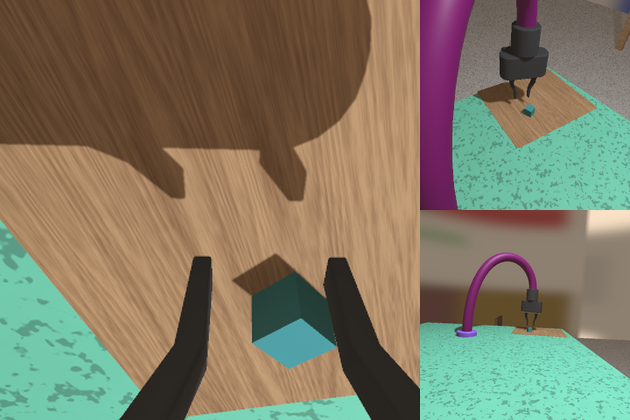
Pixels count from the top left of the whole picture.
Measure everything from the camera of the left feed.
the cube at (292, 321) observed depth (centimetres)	14.4
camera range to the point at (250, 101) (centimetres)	11.9
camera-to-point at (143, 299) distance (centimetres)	17.6
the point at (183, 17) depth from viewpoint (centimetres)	10.7
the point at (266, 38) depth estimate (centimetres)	10.8
